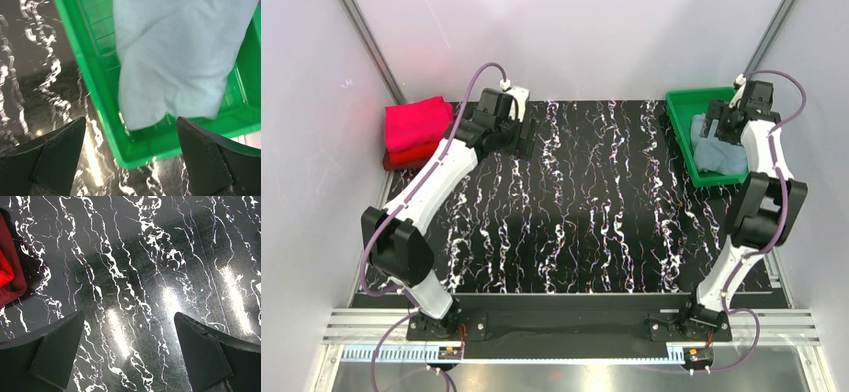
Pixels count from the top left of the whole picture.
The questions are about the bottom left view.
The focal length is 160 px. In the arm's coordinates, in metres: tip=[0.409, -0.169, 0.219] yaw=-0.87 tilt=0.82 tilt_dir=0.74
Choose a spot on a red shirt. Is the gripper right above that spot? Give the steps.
Red shirt: pixel (7, 277)
Where the gripper would land: (133, 300)
Error right in the picture ≈ -0.250 m
Error up in the picture ≈ 0.043 m
Picture right, in the arm's axes = (cos(yaw), sin(yaw)) = (cos(-0.87), sin(-0.87)) = (0.645, -0.764)
Picture up, in the arm's axes = (-sin(yaw), cos(yaw)) = (0.764, 0.645)
Move = error right × picture right + error up × picture up = -0.250 × (0.645, -0.764) + 0.043 × (0.764, 0.645) = (-0.128, 0.219) m
Target = tip + move = (0.409, -0.169) + (-0.128, 0.219) = (0.281, 0.050) m
Length of the move = √((-0.128)² + 0.219²) = 0.254 m
Lined up (within 0.02 m)? 0.254 ≥ 0.02, so no
